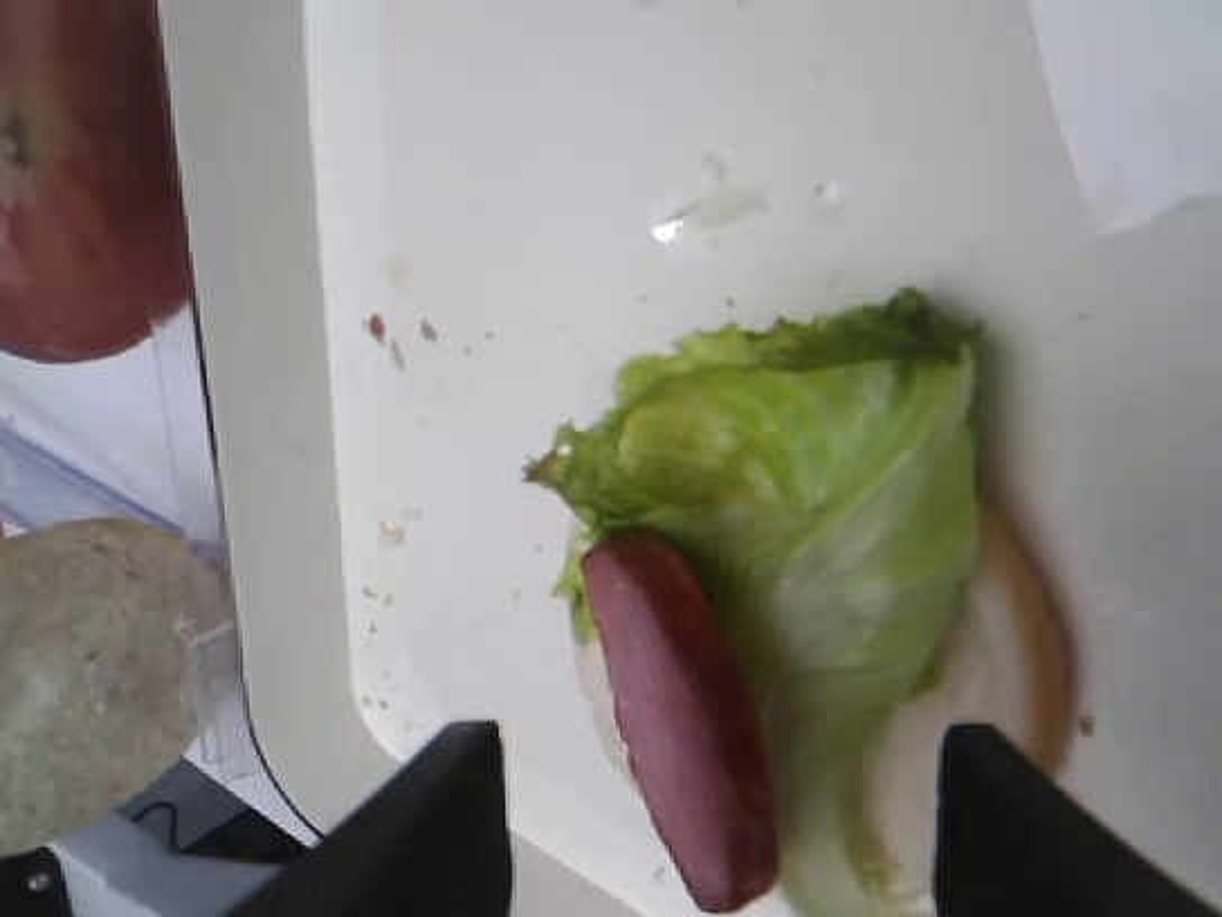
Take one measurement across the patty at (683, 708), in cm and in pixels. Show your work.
True span ≈ 5.8 cm
Edges: (634, 532), (740, 909)
Apparent span = √((740 - 634)² + (909 - 532)²) = 392 px
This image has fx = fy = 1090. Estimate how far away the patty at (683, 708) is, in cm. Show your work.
Depth = focal length · true span / apparent span = 1090 · 5.8 / 392 = 16.1 cm
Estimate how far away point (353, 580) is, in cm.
27.1
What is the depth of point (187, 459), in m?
0.29
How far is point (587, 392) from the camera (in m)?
0.20
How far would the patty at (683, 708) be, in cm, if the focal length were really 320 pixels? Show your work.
Depth = focal length · true span / apparent span = 320 · 5.8 / 392 = 4.7 cm
